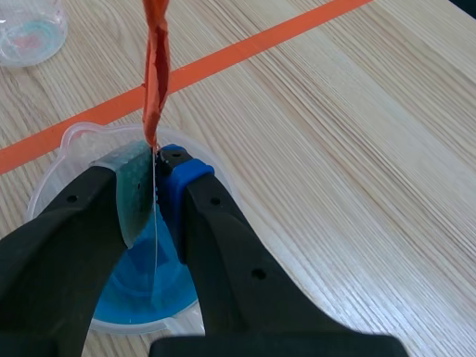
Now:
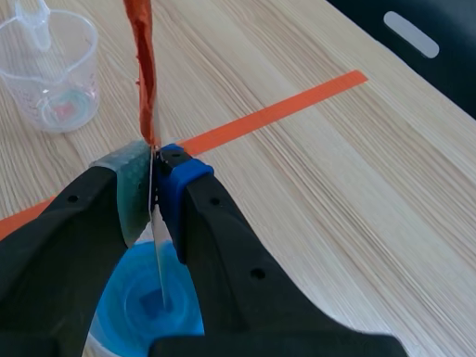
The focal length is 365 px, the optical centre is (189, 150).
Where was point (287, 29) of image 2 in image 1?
out of view
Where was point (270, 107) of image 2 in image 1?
[267, 30]
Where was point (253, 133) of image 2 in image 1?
[250, 61]
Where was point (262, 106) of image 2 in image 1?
[258, 30]
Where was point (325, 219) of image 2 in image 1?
[336, 151]
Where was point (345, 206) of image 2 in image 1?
[359, 136]
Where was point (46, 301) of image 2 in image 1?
on the gripper
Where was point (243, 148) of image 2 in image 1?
[239, 77]
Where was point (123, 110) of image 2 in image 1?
[97, 40]
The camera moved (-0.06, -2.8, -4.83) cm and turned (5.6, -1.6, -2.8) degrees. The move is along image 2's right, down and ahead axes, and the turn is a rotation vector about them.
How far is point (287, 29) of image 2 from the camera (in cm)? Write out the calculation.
In image 1: out of view, so can't triangulate
Depth by eye ≈ 46.9 cm
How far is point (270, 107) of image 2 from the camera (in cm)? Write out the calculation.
In image 1: (267, 30)
Lens distortion: small
With the camera's turn undone = (267, 30) rotated by (-5.6, 1.6, 2.8) degrees = (280, 72)
Shift in y = 72 - 107 = -35 px
Pixels from centre = 72 - 150 = -78 px
Depth = (focal length × move down - pixels from centre × move ahead) / shift = (365 × (-2.8) - (-78) × (-4.83)) / (-35) = (-1022 - 376.74) / (-35) = -1398.74 / (-35) = 40.0 cm
